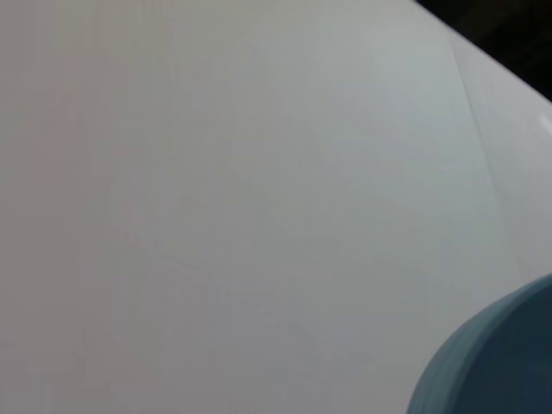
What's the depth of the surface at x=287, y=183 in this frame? I'd say 528mm.
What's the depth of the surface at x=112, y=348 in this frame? I'd say 370mm.
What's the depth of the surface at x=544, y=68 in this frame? I'd say 2317mm.
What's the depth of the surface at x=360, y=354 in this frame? I'd say 458mm.
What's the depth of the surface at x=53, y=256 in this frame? I'd say 378mm.
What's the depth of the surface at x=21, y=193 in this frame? I'd say 385mm.
